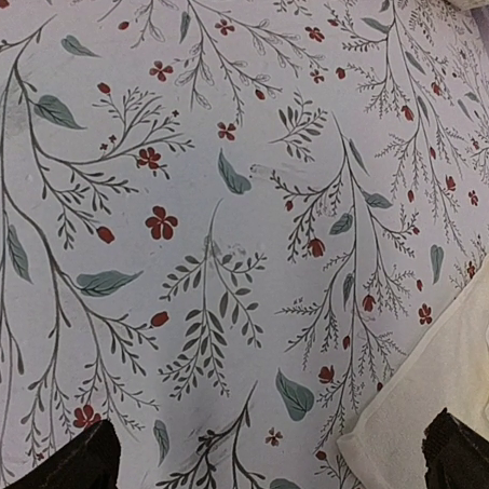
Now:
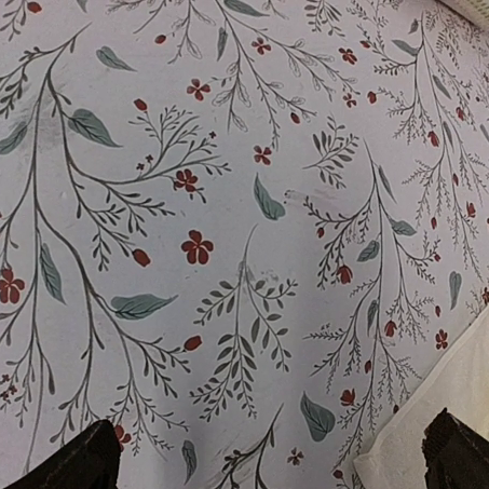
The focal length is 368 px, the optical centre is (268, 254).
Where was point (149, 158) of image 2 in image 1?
[112, 138]
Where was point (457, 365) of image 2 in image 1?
[443, 340]
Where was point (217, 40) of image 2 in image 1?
[180, 23]
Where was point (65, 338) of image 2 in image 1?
[32, 317]
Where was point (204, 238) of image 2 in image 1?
[168, 213]
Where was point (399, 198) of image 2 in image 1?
[373, 171]
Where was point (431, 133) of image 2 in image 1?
[404, 107]
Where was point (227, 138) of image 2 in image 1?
[190, 116]
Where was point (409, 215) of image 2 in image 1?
[384, 188]
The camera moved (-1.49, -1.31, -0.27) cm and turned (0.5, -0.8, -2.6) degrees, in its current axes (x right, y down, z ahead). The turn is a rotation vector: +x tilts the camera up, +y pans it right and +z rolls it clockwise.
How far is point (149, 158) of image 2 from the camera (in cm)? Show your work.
Match in image 1: (112, 138)
Lens distortion: too large to triangulate
Depth ≈ 17.9 cm
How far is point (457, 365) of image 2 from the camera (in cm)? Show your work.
Match in image 1: (443, 340)
Lens distortion: too large to triangulate
Depth ≈ 26.1 cm
